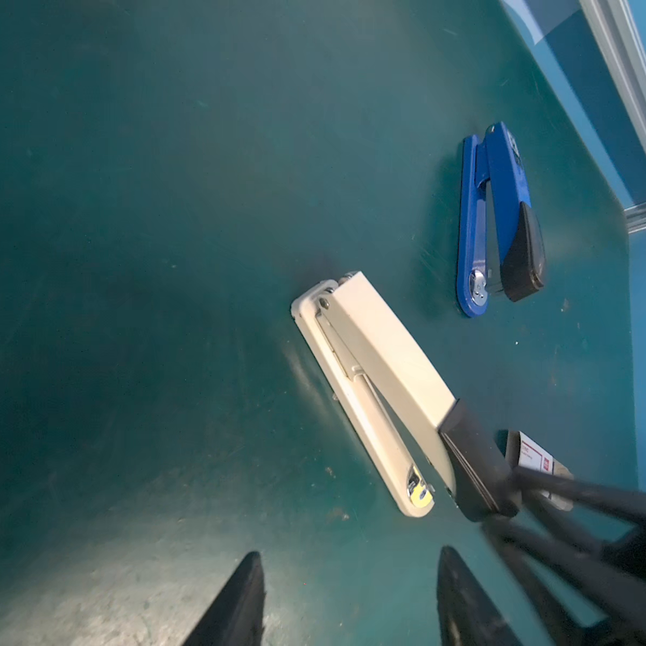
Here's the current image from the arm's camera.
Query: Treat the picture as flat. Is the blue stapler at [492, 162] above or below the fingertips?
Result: above
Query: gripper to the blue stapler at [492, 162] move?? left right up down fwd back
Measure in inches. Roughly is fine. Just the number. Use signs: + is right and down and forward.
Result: (5, -3, 10)
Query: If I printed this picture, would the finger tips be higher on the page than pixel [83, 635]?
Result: yes
